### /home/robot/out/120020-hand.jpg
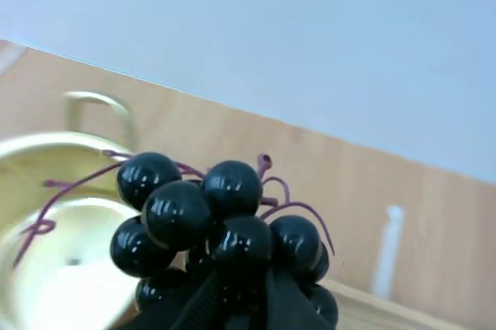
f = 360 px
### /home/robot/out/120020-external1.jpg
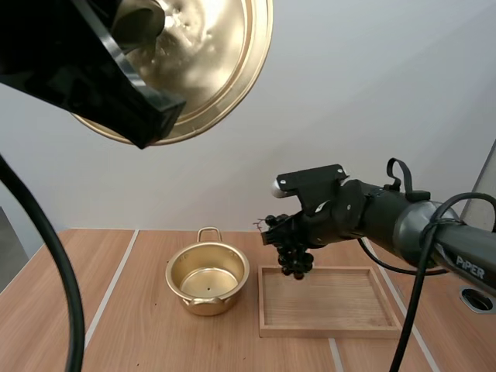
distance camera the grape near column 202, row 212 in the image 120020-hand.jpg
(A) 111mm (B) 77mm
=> (A)
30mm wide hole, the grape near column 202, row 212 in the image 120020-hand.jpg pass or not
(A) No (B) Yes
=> (B)
